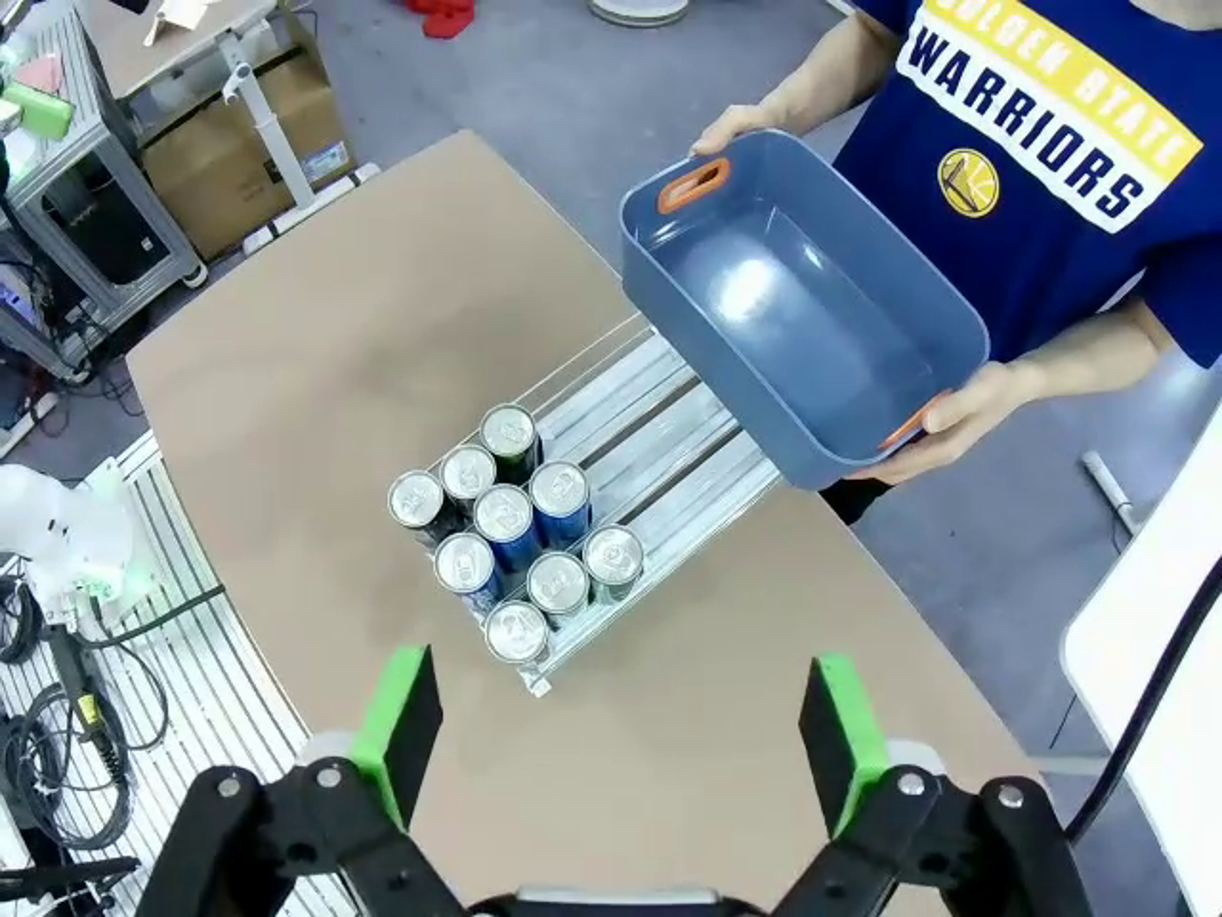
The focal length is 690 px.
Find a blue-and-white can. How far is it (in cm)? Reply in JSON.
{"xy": [558, 486], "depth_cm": 59.0}
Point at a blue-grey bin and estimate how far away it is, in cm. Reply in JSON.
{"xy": [808, 314], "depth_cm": 58.3}
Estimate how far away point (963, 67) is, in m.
0.44
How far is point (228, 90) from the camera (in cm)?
128.5
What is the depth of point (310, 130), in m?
1.69
